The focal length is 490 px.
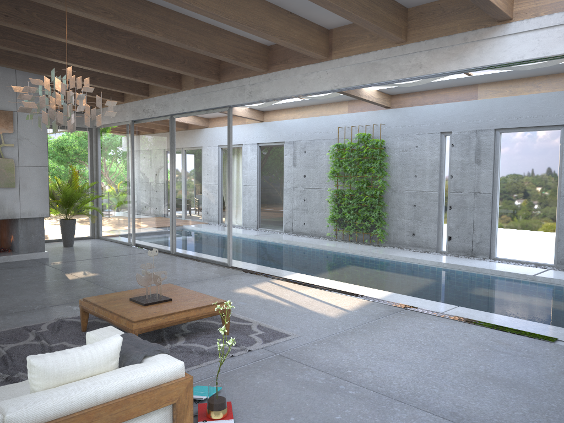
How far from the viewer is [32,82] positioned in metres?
3.77

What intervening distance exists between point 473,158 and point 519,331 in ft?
16.9

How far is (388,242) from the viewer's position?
10978 millimetres

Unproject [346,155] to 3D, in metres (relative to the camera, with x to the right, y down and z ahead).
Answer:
(1.49, -1.31, 11.36)

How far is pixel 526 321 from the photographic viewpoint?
5422 mm

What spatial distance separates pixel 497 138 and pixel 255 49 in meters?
5.01

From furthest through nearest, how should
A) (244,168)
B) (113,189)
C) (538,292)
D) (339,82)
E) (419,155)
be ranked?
(244,168)
(113,189)
(419,155)
(538,292)
(339,82)

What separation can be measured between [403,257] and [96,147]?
7.67 metres

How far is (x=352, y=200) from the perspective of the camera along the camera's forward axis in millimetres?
11341

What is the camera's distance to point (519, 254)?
29.7 ft

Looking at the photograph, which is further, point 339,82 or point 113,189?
point 113,189

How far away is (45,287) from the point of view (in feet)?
22.3

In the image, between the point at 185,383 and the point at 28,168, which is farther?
the point at 28,168

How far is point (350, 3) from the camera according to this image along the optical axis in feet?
16.0

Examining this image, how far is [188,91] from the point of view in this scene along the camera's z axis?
28.9 ft

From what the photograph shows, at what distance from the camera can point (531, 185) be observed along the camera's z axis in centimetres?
883

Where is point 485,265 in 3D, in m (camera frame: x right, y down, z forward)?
(3.63, 0.97, 8.70)

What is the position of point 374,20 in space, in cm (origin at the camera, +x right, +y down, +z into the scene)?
(98, -202, 517)

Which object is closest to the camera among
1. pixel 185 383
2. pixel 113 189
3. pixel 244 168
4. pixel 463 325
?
pixel 185 383

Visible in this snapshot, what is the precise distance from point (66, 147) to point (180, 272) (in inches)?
216

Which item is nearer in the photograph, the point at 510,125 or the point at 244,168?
the point at 510,125

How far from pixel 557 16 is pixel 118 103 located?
8.78 m

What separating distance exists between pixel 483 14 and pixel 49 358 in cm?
494
